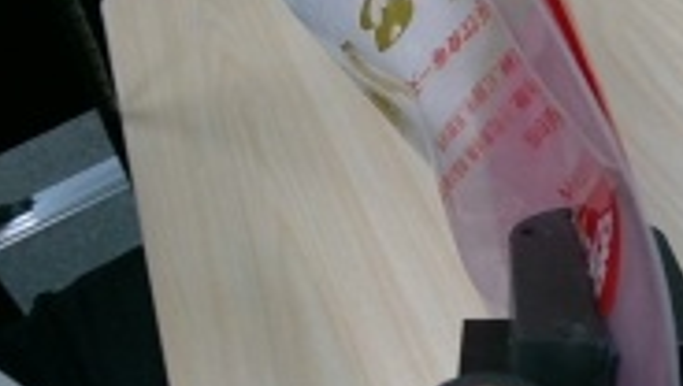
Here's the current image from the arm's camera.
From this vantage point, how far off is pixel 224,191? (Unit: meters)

0.433 meters, roughly.

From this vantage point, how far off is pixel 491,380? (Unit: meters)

0.074 meters, roughly.

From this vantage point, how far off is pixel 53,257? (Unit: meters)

1.451 meters, roughly.

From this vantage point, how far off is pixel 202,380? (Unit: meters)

0.358 meters, roughly.

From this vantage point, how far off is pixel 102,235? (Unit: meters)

1.440 meters, roughly.

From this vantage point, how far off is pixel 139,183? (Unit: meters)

0.464 meters, roughly.

